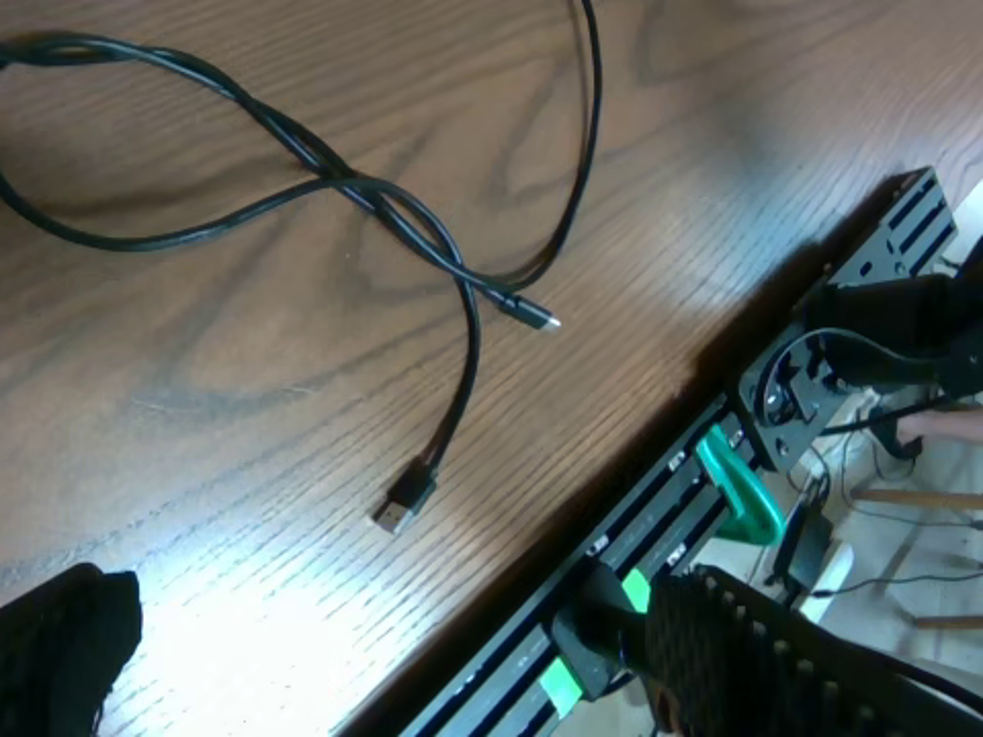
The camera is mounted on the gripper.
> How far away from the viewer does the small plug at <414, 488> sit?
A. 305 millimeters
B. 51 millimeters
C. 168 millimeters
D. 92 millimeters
A
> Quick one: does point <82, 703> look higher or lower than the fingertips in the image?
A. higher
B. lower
B
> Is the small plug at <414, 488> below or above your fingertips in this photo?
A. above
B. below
A
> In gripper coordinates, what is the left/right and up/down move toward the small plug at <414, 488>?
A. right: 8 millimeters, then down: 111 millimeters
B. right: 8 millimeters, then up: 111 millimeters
A
